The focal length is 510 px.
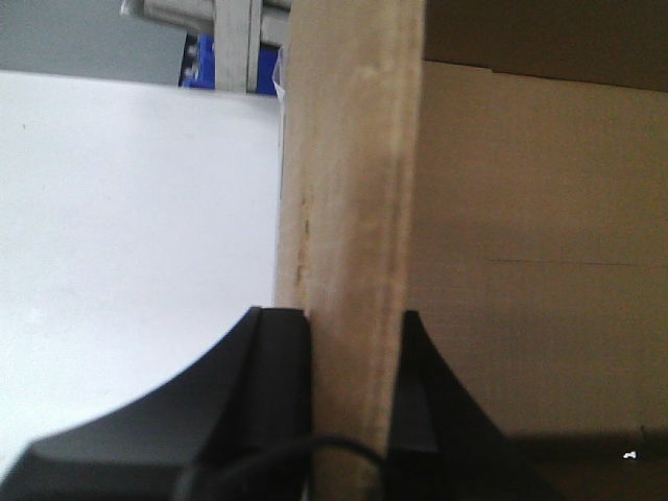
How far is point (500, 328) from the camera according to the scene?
1.089 feet

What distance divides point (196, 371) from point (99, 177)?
0.616 m

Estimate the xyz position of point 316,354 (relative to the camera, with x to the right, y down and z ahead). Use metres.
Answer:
(-0.001, 0.023, 0.093)

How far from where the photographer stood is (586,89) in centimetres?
37.4

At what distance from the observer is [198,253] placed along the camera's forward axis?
581mm

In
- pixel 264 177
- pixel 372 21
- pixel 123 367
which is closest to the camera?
pixel 372 21

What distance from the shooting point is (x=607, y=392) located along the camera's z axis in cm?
34.0

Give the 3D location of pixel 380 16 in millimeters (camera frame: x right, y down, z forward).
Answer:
(8, -31, 75)

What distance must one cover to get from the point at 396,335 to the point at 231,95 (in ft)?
2.683

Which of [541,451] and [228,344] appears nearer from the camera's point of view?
[228,344]

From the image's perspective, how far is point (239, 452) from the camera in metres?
0.073

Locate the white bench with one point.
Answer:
(137,231)

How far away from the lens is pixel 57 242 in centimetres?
55.3

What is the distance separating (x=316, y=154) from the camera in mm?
120

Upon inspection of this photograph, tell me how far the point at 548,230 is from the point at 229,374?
0.317 metres

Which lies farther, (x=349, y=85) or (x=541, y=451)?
(x=541, y=451)

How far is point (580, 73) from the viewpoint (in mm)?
360

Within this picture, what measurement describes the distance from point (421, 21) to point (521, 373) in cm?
30.8
